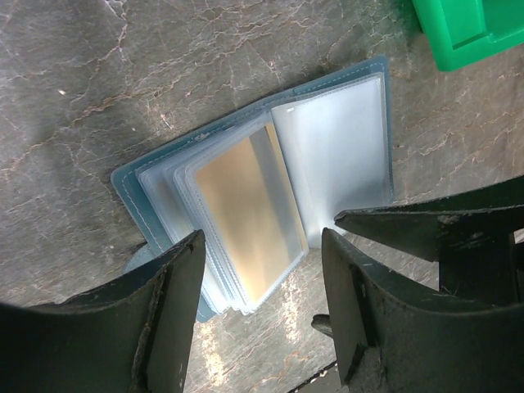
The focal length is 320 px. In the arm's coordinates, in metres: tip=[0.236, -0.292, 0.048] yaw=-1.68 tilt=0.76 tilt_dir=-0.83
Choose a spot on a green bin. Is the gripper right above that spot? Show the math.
Green bin: at (467, 30)
Going straight down, the gripper lands at: (246, 228)
Offset right in the image: about 0.135 m
Offset up in the image: about 0.099 m
Image right, in the arm's axes = (cos(yaw), sin(yaw)) = (cos(-1.68), sin(-1.68)) = (-0.109, -0.994)
Image up, in the arm's axes = (-sin(yaw), cos(yaw)) = (0.994, -0.109)
Move = offset right * image right + offset up * image up = 0.135 * (-0.109, -0.994) + 0.099 * (0.994, -0.109) = (0.084, -0.145) m
New position = tip + move = (0.236, -0.292) + (0.084, -0.145) = (0.320, -0.437) m
Distance to move = sqrt(0.084^2 + (-0.145)^2) = 0.168 m
Lined up (within 0.02 m)? 0.168 >= 0.02, so no
